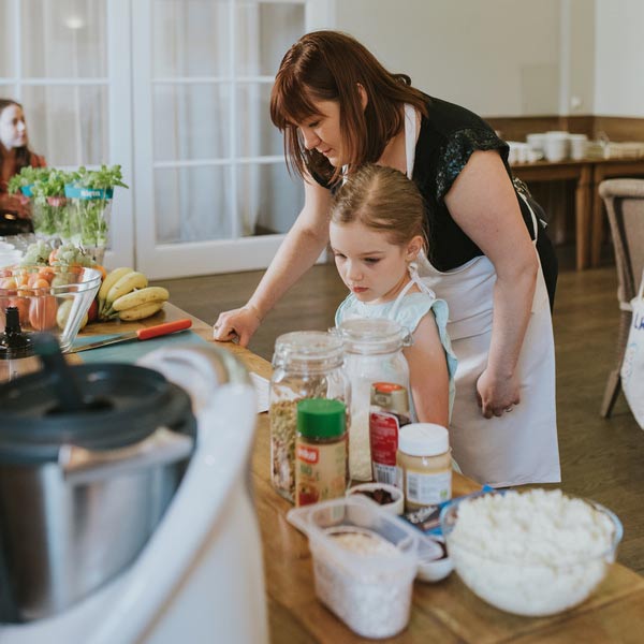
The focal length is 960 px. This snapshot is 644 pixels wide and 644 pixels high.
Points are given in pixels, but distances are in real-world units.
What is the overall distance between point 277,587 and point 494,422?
3.95ft

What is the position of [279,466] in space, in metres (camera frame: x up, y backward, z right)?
(-0.20, -1.32, -0.06)

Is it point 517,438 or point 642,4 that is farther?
point 642,4

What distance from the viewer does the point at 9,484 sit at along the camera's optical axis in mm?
783

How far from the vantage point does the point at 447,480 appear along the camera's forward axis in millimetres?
1222

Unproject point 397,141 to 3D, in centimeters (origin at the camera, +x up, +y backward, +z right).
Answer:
(38, -201, 16)

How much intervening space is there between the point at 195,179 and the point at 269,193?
0.57m

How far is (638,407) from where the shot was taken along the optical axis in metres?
3.45

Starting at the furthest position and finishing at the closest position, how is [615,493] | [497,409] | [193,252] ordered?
[193,252] → [615,493] → [497,409]

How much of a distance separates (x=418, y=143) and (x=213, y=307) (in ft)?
12.9

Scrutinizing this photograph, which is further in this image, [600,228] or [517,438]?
[600,228]

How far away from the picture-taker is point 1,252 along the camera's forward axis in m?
2.72

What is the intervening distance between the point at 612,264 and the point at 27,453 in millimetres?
7003

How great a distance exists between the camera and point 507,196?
75.1 inches

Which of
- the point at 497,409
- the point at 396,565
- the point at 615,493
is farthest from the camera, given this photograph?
the point at 615,493

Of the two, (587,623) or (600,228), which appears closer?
(587,623)

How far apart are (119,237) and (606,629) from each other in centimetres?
584

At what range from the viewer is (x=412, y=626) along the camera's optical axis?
101cm

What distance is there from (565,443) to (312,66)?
244 cm

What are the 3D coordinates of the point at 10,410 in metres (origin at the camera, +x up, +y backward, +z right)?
(-0.07, -0.81, -0.26)

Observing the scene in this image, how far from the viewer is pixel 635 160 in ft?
24.0

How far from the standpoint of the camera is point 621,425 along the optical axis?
405 cm

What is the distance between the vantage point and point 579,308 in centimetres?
592
